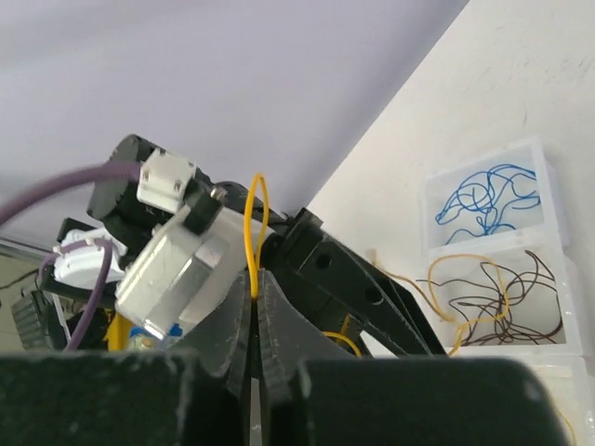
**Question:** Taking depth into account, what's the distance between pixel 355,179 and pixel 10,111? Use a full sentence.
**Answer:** The vector from pixel 355,179 to pixel 10,111 has a length of 25.0 inches.

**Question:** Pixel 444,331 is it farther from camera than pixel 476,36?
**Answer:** no

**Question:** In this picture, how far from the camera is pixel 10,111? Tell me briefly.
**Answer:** The image puts pixel 10,111 at a depth of 25.3 inches.

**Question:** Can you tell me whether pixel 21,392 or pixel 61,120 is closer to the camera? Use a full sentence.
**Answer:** Between pixel 21,392 and pixel 61,120, the one that comes first in depth is pixel 21,392.

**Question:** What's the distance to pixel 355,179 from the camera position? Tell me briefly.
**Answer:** Pixel 355,179 appears at a camera distance of 31.0 inches.

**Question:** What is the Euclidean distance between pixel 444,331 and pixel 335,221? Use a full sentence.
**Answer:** Pixel 335,221 lies at a distance from pixel 444,331 of about 12.4 inches.

